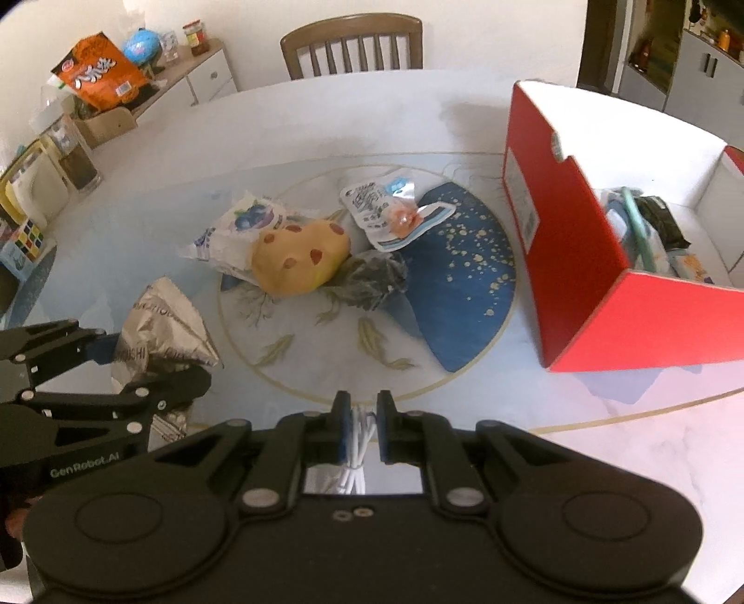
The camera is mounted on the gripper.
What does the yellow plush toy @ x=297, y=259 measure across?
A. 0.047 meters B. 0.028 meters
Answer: A
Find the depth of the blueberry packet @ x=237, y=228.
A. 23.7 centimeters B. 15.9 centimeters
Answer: A
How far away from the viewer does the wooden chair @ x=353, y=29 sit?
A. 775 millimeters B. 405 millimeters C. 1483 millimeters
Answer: A
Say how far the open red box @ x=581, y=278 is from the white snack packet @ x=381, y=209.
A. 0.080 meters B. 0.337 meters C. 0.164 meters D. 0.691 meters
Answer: C
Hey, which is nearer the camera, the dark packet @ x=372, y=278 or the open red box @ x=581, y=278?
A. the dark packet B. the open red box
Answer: B
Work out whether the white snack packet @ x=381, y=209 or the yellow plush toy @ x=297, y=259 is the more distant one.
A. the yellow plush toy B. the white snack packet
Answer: B
